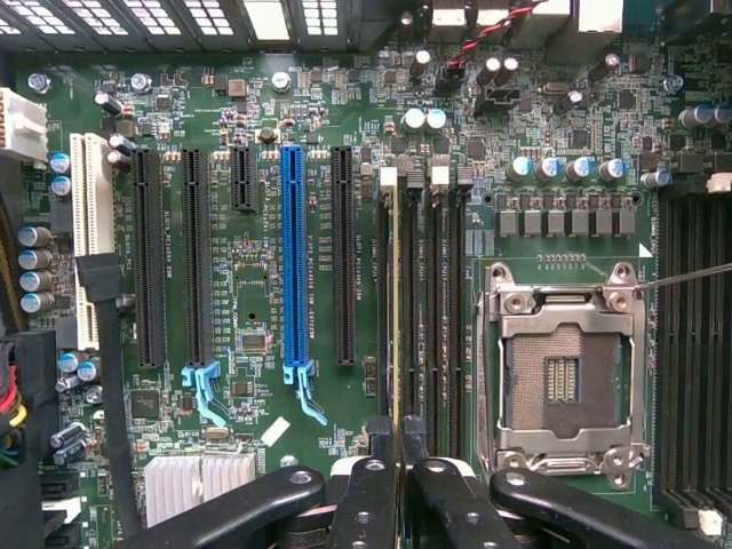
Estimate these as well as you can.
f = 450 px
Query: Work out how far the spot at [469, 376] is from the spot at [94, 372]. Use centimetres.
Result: About 16.0 centimetres.
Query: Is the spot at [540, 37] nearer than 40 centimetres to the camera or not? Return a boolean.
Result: True
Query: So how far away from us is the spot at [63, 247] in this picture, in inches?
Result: About 7.6 inches.
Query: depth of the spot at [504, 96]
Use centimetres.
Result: About 18.5 centimetres.
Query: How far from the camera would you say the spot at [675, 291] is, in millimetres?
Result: About 200 millimetres.
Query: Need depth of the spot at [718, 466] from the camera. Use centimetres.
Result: About 20.4 centimetres.
